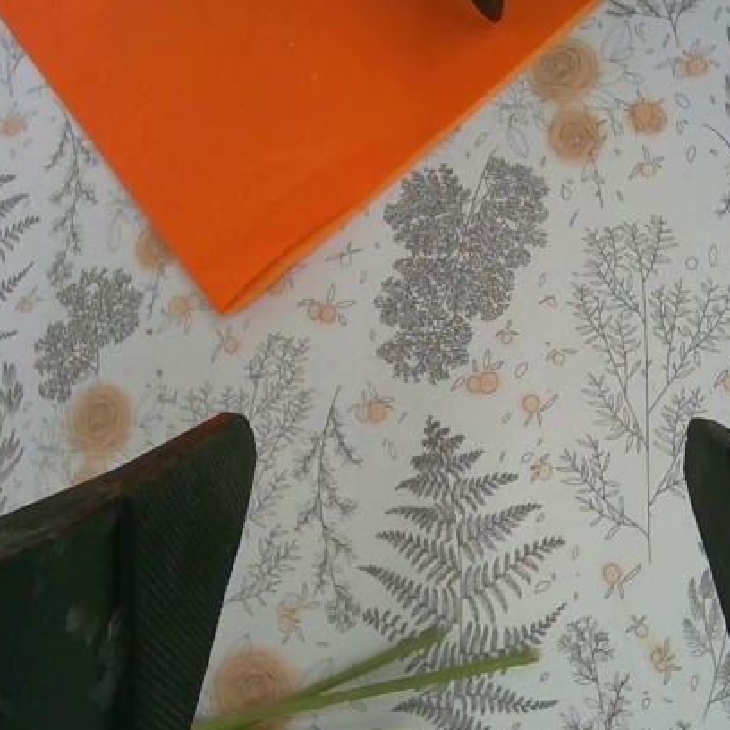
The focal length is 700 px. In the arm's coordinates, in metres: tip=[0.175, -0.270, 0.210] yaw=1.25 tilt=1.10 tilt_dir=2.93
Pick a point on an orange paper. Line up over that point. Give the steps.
Orange paper: pixel (258, 65)
Spot straight below the gripper: (553, 470)
Offset right in the picture ≈ -0.172 m
Offset up in the picture ≈ 0.242 m
Picture right, in the arm's axes = (cos(yaw), sin(yaw)) = (cos(1.25), sin(1.25)) = (0.315, 0.949)
Picture up, in the arm's axes = (-sin(yaw), cos(yaw)) = (-0.949, 0.315)
Move = offset right × picture right + offset up × picture up = -0.172 × (0.315, 0.949) + 0.242 × (-0.949, 0.315) = (-0.284, -0.087) m
New position = tip + move = (0.175, -0.270) + (-0.284, -0.087) = (-0.109, -0.357) m
Length of the move = √((-0.284)² + (-0.087)²) = 0.297 m
Lined up to begin with (within 0.02 m)? 0.297 ≥ 0.02, so no
